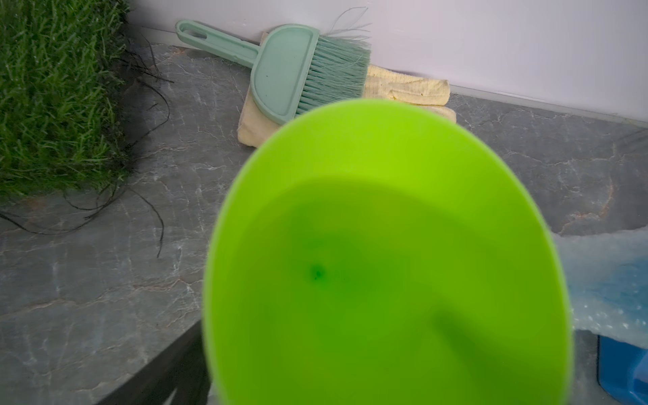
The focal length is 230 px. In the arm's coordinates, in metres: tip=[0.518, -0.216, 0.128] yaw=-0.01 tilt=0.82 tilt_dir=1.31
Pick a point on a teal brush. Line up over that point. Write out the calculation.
Teal brush: pixel (288, 70)
Where the gripper would land: (294, 304)
Error right in the image ≈ -0.017 m
Error up in the image ≈ 0.207 m
Image right, in the arm's axes = (cos(yaw), sin(yaw)) = (cos(-0.01), sin(-0.01)) = (1.000, -0.010)
Image up, in the arm's axes = (-sin(yaw), cos(yaw)) = (0.010, 1.000)
Move = error right * image right + error up * image up = -0.017 * (1.000, -0.010) + 0.207 * (0.010, 1.000) = (-0.015, 0.207) m
Target = tip + move = (0.518, -0.216) + (-0.015, 0.207) = (0.503, -0.009) m
Distance to move = sqrt((-0.015)^2 + 0.207^2) = 0.208 m
Already lined up (within 0.02 m)? 0.208 >= 0.02, so no
